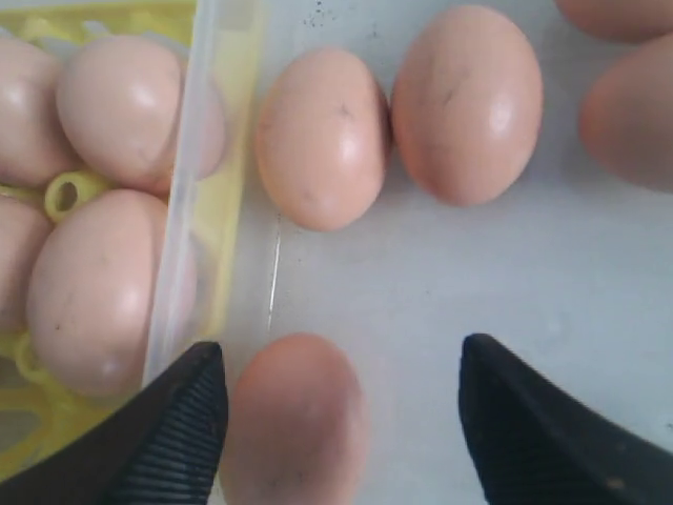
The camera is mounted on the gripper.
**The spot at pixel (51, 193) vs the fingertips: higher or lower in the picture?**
higher

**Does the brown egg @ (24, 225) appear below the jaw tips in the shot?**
no

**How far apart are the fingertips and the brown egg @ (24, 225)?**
0.105 metres

